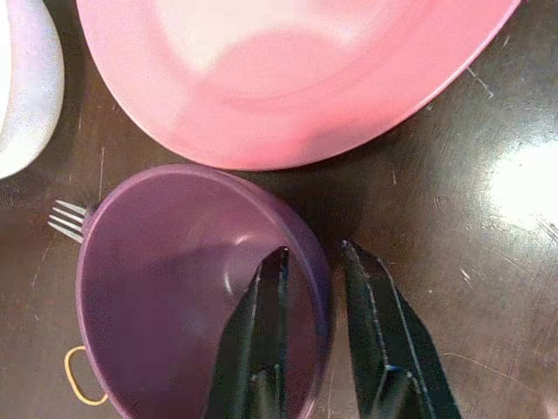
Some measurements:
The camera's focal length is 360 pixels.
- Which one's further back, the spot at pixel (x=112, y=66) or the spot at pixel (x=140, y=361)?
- The spot at pixel (x=112, y=66)
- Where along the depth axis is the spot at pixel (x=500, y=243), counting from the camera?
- 130 millimeters
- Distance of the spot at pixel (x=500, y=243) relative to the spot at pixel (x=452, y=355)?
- 48 millimeters
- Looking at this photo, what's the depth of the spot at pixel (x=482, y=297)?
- 134 millimeters
